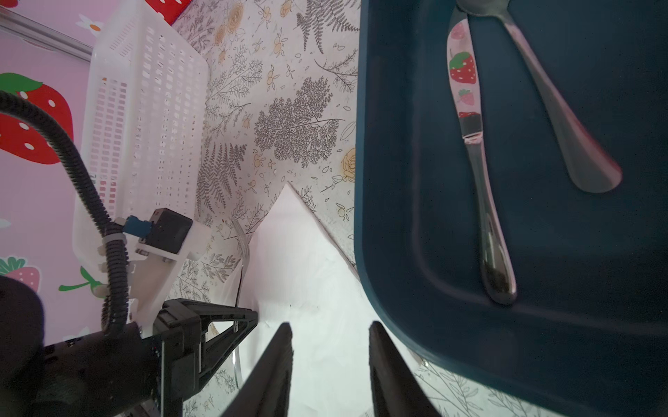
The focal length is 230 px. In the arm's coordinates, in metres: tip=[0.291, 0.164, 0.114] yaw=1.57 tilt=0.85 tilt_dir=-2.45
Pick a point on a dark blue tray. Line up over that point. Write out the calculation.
Dark blue tray: at (397, 180)
Where the gripper would land: (406, 292)
Offset right in the image ≈ 0.006 m (measured parallel to the ground, though from here the point appears left of the landing spot)
Offset up in the image ≈ 0.075 m
Image right, in the arm's axes = (cos(yaw), sin(yaw)) = (cos(1.57), sin(1.57)) = (0.001, 1.000)
Image up, in the arm's axes = (-sin(yaw), cos(yaw)) = (-1.000, 0.001)
Move = offset right * image right + offset up * image up = 0.006 * (0.001, 1.000) + 0.075 * (-1.000, 0.001) = (-0.075, 0.006) m
Goal = tip + move = (0.291, 0.164) + (-0.075, 0.006) = (0.216, 0.170) m
Length of the move = sqrt((-0.075)^2 + 0.006^2) = 0.075 m
Lined up before the move (within 0.02 m)? 0.075 >= 0.02, so no
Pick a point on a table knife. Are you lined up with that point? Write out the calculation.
Table knife: at (480, 180)
Where the gripper would land: (406, 292)
Offset right in the image ≈ 0.054 m
Offset up in the image ≈ 0.071 m
Image right, in the arm's axes = (cos(yaw), sin(yaw)) = (cos(1.57), sin(1.57)) = (0.001, 1.000)
Image up, in the arm's axes = (-sin(yaw), cos(yaw)) = (-1.000, 0.001)
Move = offset right * image right + offset up * image up = 0.054 * (0.001, 1.000) + 0.071 * (-1.000, 0.001) = (-0.071, 0.054) m
Goal = tip + move = (0.291, 0.164) + (-0.071, 0.054) = (0.220, 0.218) m
Length of the move = sqrt((-0.071)^2 + 0.054^2) = 0.089 m
Lined up (within 0.02 m)? 0.089 >= 0.02, so no
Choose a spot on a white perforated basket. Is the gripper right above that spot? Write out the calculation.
White perforated basket: at (144, 108)
Where the gripper would land: (406, 292)
Offset right in the image ≈ -0.280 m
Offset up in the image ≈ 0.188 m
Image right, in the arm's axes = (cos(yaw), sin(yaw)) = (cos(1.57), sin(1.57)) = (0.001, 1.000)
Image up, in the arm's axes = (-sin(yaw), cos(yaw)) = (-1.000, 0.001)
Move = offset right * image right + offset up * image up = -0.280 * (0.001, 1.000) + 0.188 * (-1.000, 0.001) = (-0.188, -0.280) m
Goal = tip + move = (0.291, 0.164) + (-0.188, -0.280) = (0.103, -0.116) m
Length of the move = sqrt((-0.188)^2 + (-0.280)^2) = 0.337 m
Lined up (within 0.02 m)? 0.337 >= 0.02, so no
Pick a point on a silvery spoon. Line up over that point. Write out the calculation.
Silvery spoon: at (556, 108)
Where the gripper would land: (406, 292)
Offset right in the image ≈ 0.093 m
Offset up in the image ≈ 0.105 m
Image right, in the arm's axes = (cos(yaw), sin(yaw)) = (cos(1.57), sin(1.57)) = (0.001, 1.000)
Image up, in the arm's axes = (-sin(yaw), cos(yaw)) = (-1.000, 0.001)
Move = offset right * image right + offset up * image up = 0.093 * (0.001, 1.000) + 0.105 * (-1.000, 0.001) = (-0.105, 0.093) m
Goal = tip + move = (0.291, 0.164) + (-0.105, 0.093) = (0.186, 0.257) m
Length of the move = sqrt((-0.105)^2 + 0.093^2) = 0.140 m
Lined up before the move (within 0.02 m)? 0.140 >= 0.02, so no
